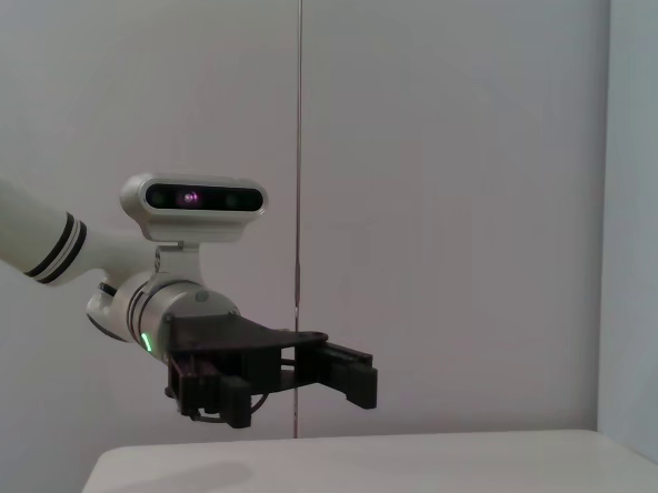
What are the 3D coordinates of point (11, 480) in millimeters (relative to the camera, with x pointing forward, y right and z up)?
(772, -359, -265)

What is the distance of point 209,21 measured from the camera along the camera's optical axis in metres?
0.753

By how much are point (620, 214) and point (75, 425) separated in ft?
2.170

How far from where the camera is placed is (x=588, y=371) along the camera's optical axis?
81.4 centimetres

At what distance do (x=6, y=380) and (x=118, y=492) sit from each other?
237 mm

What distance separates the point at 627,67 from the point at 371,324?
411 millimetres

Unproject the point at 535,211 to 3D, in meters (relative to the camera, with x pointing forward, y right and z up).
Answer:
(0.801, 0.246, 0.042)

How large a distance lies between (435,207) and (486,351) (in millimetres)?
184

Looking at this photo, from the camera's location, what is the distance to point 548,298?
0.807 meters

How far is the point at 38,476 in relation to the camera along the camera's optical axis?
772mm

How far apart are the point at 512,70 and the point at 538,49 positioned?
0.130 ft

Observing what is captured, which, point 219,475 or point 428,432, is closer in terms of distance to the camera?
point 219,475

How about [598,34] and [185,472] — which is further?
[598,34]

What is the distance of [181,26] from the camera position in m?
0.751

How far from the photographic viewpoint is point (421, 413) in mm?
797

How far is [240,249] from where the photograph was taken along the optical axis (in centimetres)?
77.2

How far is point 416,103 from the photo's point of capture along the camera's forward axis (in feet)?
2.565

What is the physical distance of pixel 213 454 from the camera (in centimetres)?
70.1

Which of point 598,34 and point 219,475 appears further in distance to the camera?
point 598,34

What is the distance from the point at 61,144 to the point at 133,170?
0.080 metres

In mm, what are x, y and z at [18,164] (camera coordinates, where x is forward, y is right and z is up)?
(741, -336, 89)
